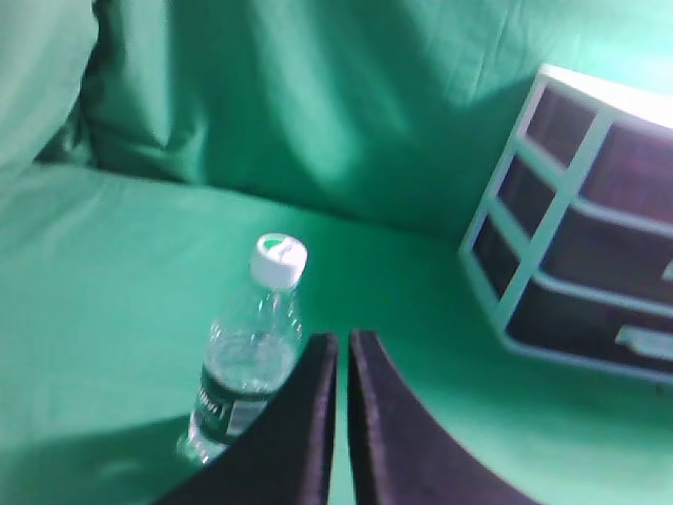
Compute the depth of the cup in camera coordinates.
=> I can't spot any cup.
